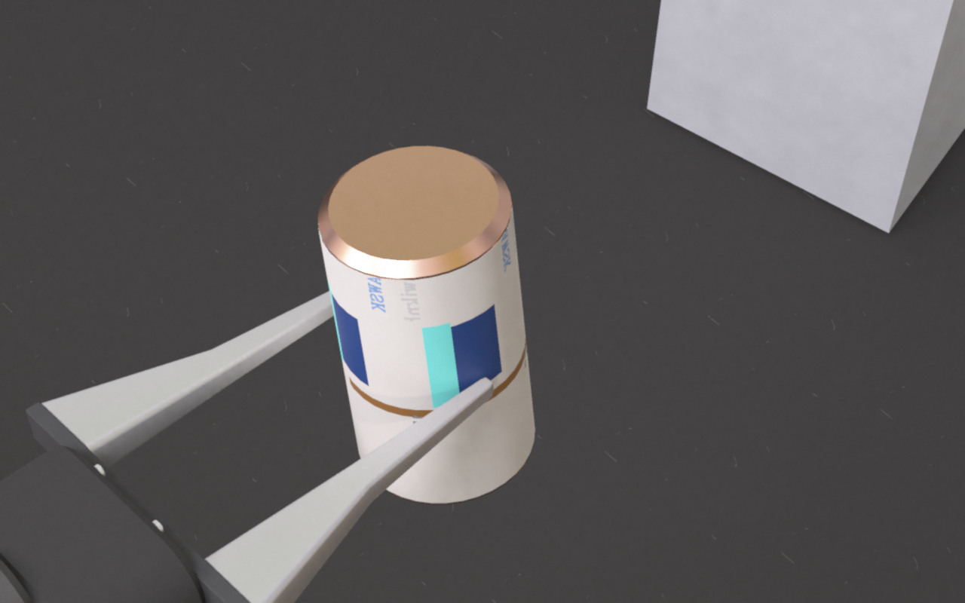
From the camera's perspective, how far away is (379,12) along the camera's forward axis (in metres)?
2.081

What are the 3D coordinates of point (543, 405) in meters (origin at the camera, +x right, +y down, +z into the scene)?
(0.048, 0.082, 1.840)

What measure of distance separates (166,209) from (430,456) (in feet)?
3.783

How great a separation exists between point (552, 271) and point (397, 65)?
25.9cm

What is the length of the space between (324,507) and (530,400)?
4.44 inches

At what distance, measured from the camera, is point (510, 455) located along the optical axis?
0.841m

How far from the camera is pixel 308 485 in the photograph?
1790 millimetres

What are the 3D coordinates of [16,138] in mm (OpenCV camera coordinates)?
(-398, -139, 1984)

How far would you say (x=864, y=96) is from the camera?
1.846 metres

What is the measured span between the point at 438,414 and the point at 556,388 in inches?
41.74

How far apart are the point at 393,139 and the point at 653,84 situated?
227mm

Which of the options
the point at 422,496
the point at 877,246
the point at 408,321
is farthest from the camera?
the point at 877,246

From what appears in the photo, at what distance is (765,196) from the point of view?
1970 mm

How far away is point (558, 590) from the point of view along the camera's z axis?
1742 mm

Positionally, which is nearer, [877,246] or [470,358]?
[470,358]

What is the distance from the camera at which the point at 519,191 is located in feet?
6.449

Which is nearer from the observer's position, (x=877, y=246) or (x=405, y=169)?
(x=405, y=169)

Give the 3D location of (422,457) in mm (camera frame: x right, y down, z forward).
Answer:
(-21, 56, 826)

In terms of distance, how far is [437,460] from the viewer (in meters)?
0.826

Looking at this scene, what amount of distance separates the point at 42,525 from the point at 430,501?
15.3 cm

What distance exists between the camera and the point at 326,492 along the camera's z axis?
0.769 meters

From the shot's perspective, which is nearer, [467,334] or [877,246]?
[467,334]

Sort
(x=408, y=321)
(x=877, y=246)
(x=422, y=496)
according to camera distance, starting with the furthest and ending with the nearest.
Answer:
(x=877, y=246), (x=422, y=496), (x=408, y=321)
